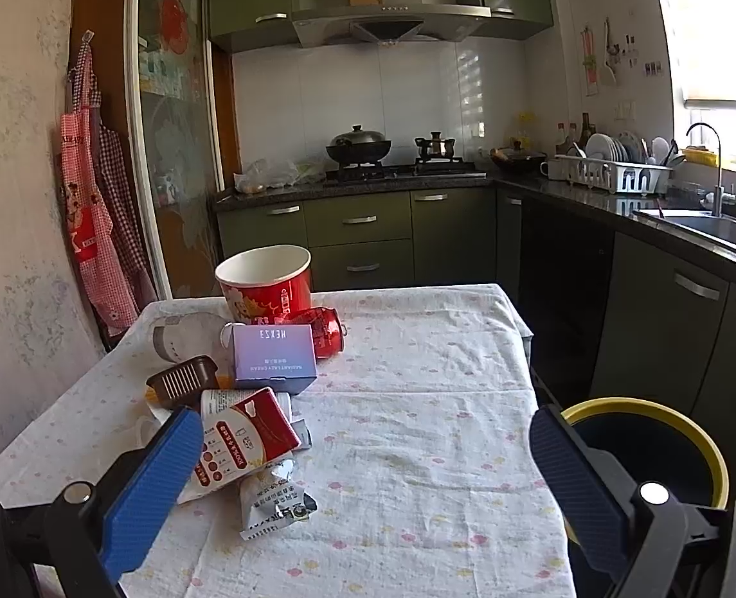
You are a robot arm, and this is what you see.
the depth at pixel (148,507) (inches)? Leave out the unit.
2.9
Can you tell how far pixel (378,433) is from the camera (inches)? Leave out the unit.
14.0
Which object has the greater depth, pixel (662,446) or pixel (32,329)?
pixel (32,329)
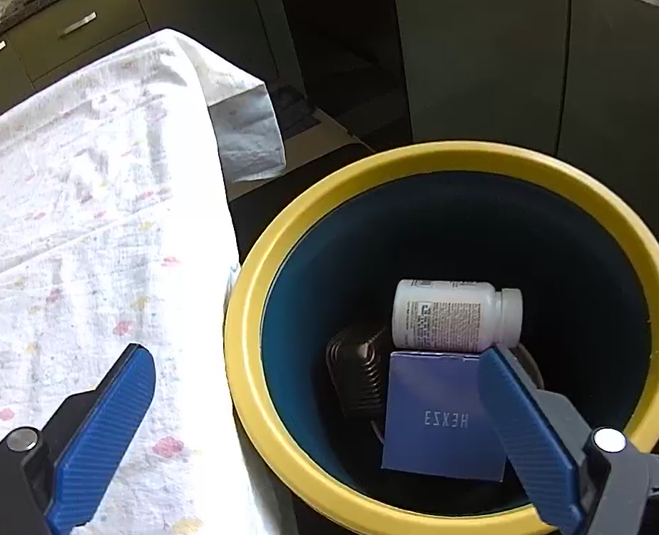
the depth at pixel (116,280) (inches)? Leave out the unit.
7.4
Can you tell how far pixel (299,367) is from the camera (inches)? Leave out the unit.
10.5
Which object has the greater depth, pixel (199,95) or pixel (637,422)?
pixel (199,95)
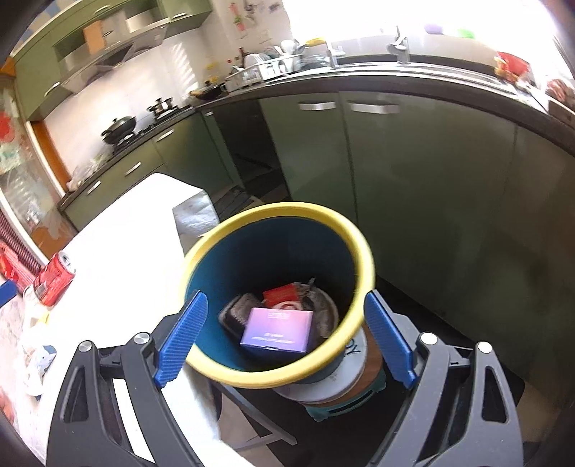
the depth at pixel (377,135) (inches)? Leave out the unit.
17.3
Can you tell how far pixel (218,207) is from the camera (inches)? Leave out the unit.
64.1
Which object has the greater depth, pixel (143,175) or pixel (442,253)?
pixel (143,175)
